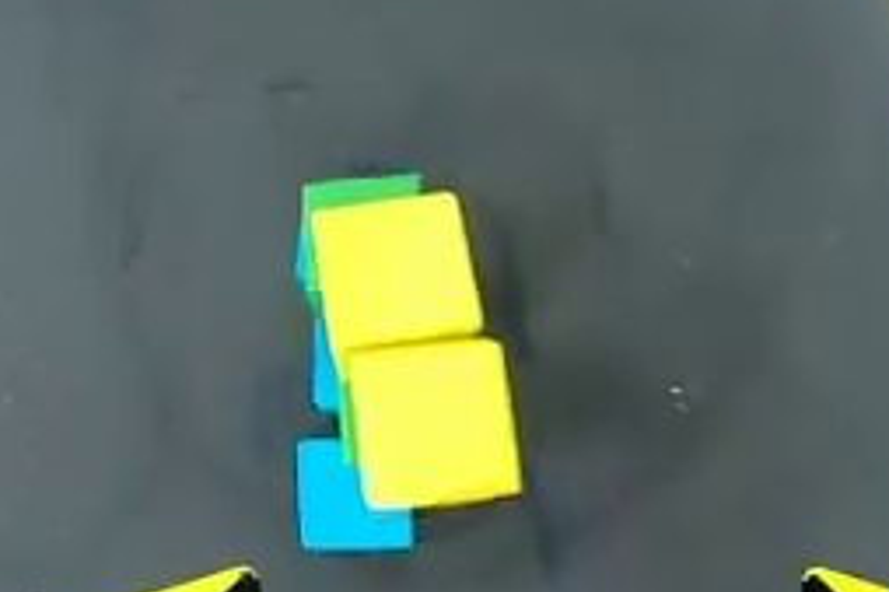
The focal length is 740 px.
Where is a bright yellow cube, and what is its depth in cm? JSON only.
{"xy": [390, 260], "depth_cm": 14.8}
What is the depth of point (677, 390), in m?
0.24
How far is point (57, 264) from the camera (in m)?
0.22
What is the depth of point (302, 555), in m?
0.21
